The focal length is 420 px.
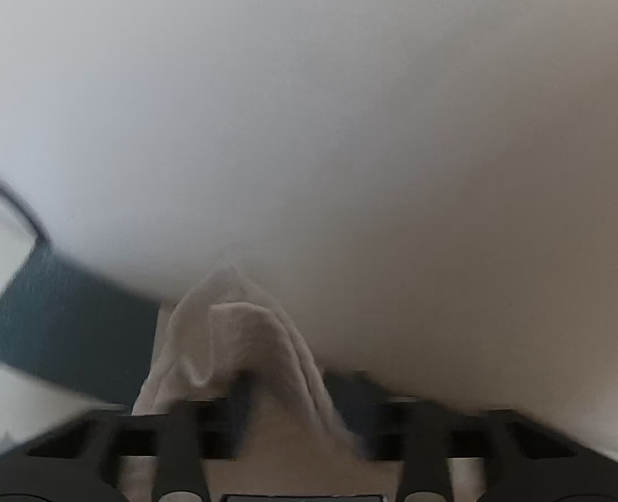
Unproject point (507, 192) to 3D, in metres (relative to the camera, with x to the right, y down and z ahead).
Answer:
(0.086, -0.026, 0.166)

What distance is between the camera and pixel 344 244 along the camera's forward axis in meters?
0.195

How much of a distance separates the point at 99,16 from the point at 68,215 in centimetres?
11.4

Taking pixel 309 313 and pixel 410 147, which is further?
pixel 309 313

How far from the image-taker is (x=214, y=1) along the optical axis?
141 millimetres

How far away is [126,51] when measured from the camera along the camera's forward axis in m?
0.157

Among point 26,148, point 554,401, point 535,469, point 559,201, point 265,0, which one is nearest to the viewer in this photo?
point 535,469

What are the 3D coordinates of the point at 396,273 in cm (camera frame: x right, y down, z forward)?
(4.2, 1.0, 19.8)

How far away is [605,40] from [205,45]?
0.163 metres

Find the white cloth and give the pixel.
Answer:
(237,342)

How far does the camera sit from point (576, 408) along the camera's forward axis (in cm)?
23.0

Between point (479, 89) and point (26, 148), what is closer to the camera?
point (479, 89)

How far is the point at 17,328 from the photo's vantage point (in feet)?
0.596

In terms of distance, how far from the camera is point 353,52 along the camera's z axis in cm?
14.7

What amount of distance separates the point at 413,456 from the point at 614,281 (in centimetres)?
17.8

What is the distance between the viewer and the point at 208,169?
18.4cm

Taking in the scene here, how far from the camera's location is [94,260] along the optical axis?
0.223 m

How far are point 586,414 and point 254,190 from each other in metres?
0.268
